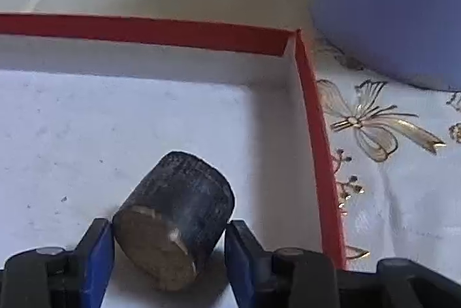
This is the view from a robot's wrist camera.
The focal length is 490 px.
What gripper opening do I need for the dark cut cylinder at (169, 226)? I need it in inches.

1.1 inches

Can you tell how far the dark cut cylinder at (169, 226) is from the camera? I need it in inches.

5.1 inches

